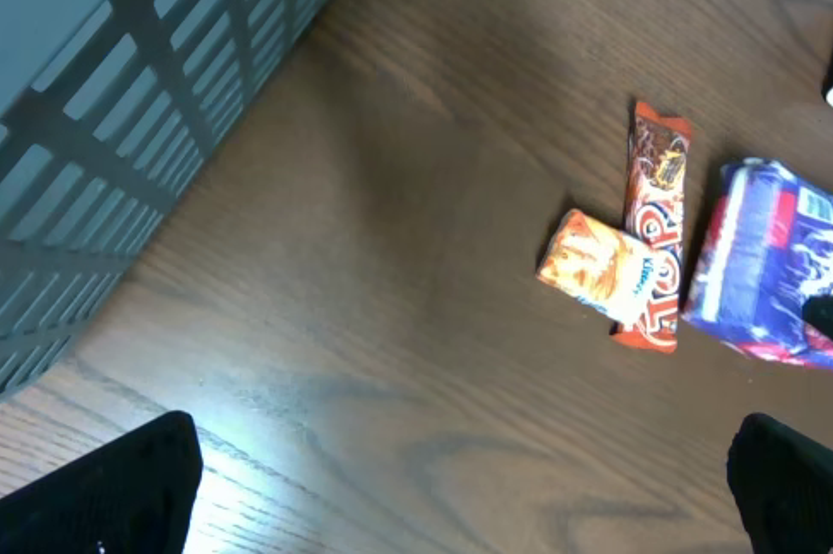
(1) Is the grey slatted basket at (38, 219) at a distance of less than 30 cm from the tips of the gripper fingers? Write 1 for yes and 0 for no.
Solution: 1
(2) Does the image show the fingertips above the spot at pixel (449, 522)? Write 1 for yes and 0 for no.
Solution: 1
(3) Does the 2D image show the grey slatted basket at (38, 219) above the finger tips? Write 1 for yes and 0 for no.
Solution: 1
